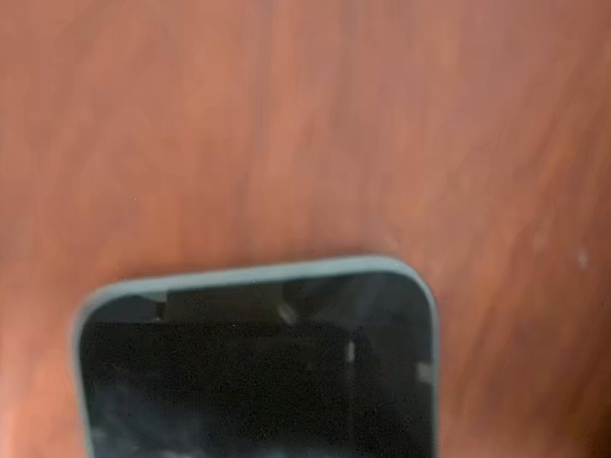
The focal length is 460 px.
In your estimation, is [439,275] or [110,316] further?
[439,275]

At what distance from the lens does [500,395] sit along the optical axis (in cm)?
11.6

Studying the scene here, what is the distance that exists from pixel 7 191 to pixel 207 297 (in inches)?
1.91

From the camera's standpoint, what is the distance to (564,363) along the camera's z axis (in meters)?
0.117

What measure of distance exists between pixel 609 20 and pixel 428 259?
2.24 inches

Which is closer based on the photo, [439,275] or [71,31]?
[71,31]

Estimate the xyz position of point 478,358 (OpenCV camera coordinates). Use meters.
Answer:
(0.038, 0.028, 0.114)

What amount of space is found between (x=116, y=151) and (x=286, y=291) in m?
0.045

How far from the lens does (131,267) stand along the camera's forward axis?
0.097 meters

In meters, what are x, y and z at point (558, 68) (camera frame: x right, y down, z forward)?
(0.050, -0.030, 0.110)

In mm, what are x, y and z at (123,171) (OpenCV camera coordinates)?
(-39, -12, 94)

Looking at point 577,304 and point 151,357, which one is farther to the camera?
point 577,304

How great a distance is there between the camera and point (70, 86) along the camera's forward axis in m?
0.090

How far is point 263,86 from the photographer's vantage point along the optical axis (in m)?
0.098

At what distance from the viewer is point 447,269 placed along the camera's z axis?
11.0 centimetres

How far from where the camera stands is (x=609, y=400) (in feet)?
0.393

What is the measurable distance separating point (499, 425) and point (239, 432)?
6.2 centimetres

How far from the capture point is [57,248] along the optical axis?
0.093 m

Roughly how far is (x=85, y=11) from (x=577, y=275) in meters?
0.118

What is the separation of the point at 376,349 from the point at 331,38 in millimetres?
61

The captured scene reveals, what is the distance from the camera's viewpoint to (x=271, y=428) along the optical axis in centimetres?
9.7
